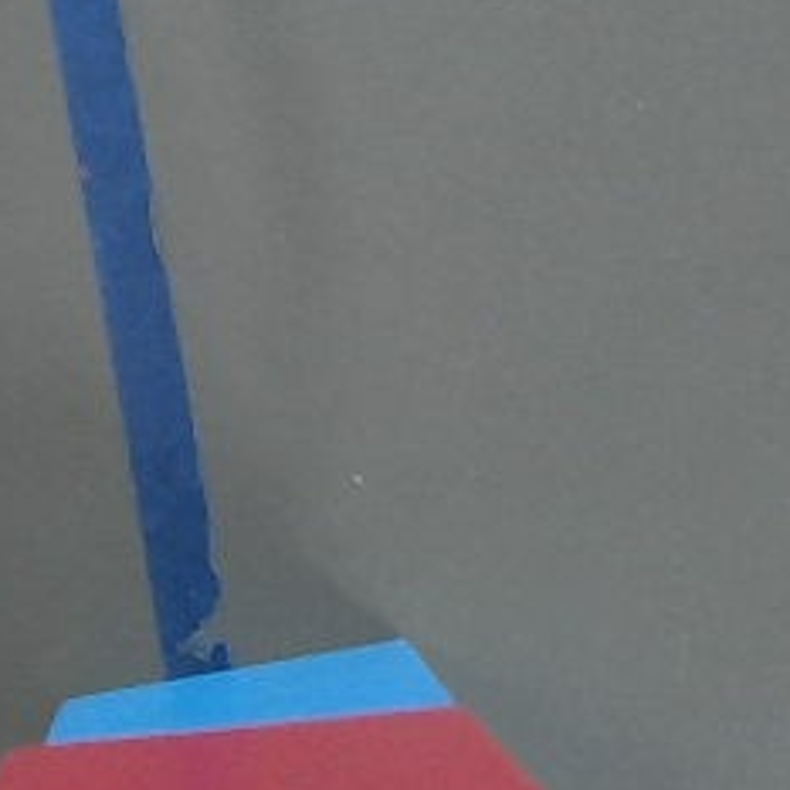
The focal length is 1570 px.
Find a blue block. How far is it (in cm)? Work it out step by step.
Location: (384, 676)
Edges: (59, 712), (430, 673)
Apparent span = √((430 − 59)² + (712 − 673)²) = 373 px
True span ≈ 4.8 cm
Distance = focal length × true span ÷ apparent span = 1570 × 4.8 ÷ 373 = 20.2 cm
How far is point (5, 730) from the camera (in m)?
0.222
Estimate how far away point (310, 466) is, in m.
0.220
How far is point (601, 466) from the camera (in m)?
0.219
